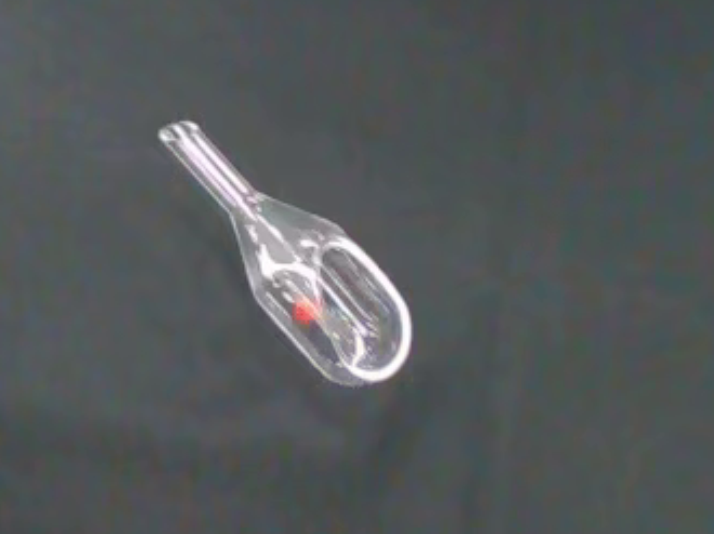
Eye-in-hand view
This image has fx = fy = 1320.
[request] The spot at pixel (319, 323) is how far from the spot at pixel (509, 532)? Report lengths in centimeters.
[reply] About 9 cm.
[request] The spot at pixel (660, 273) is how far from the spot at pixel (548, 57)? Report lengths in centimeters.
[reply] About 10 cm.
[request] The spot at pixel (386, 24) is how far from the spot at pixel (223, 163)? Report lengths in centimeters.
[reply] About 10 cm.
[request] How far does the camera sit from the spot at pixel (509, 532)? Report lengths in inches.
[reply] It's 17 in away.
